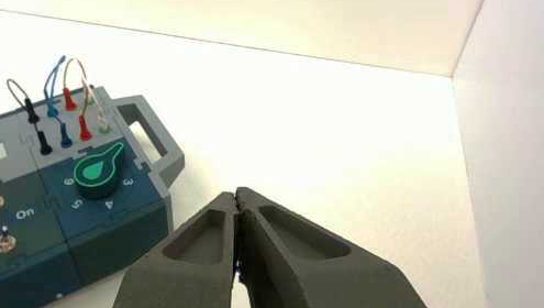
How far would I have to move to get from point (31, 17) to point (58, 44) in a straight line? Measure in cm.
I'd say 11.3 cm.
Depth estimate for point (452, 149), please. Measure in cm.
Maybe 68.1 cm.
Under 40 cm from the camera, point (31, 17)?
no
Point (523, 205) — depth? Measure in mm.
495 mm.
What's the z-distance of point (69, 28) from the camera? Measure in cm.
I'd estimate 79.2 cm.
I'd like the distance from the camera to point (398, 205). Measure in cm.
It's about 60.5 cm away.
